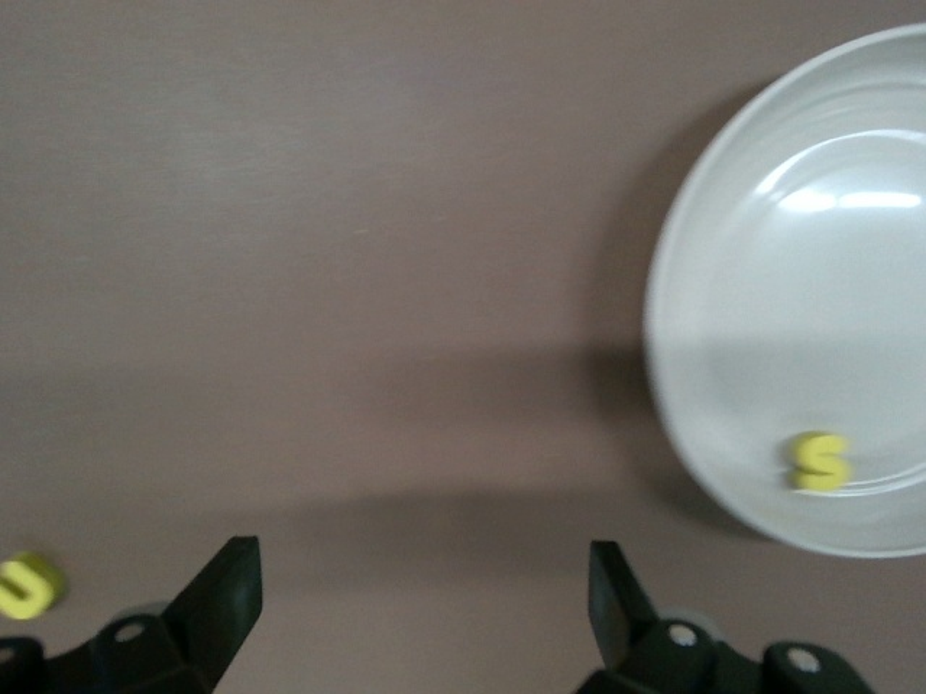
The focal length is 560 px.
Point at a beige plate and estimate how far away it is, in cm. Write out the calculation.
Location: (680, 262)
Endpoints: (784, 75), (784, 541)
Apparent size = 541 - 75 = 466 px
Real size ~ 17.5 cm
Depth = focal length * real size / apparent size = 560 * 17.5 / 466 = 21.0 cm
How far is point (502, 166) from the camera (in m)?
0.221
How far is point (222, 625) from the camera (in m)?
0.124
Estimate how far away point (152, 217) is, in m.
0.222
